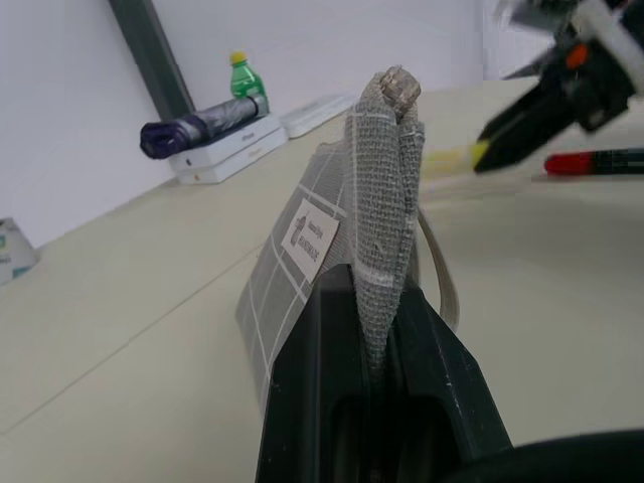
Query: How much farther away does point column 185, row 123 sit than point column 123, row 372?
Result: 315 millimeters
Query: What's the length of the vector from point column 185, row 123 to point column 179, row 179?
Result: 94 millimeters
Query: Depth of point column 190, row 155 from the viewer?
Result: 570 millimeters
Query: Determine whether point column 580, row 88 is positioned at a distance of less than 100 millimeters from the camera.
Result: no
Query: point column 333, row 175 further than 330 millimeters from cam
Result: no
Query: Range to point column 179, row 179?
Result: 622 millimeters
